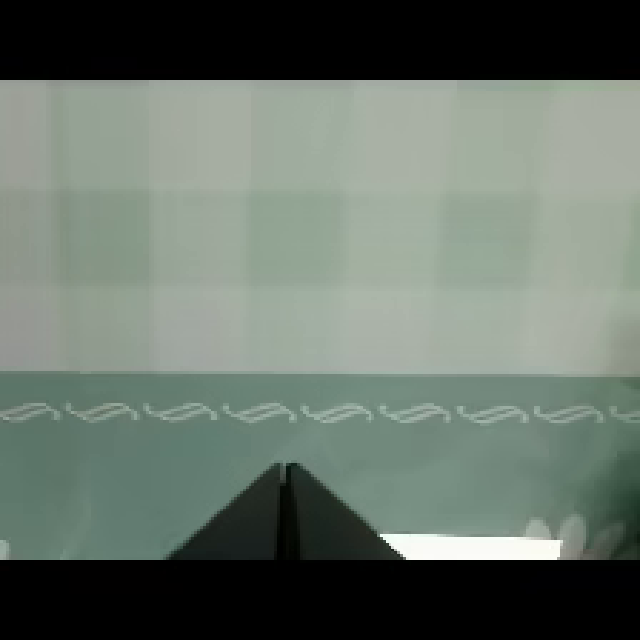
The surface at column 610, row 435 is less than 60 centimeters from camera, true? yep
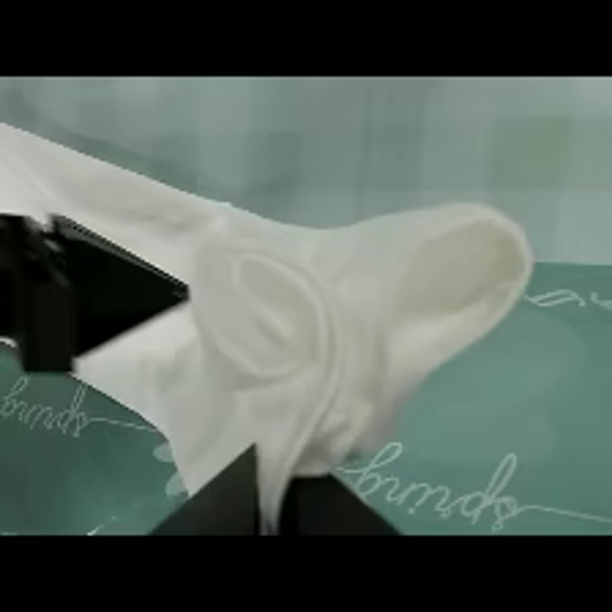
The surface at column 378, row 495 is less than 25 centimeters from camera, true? nope
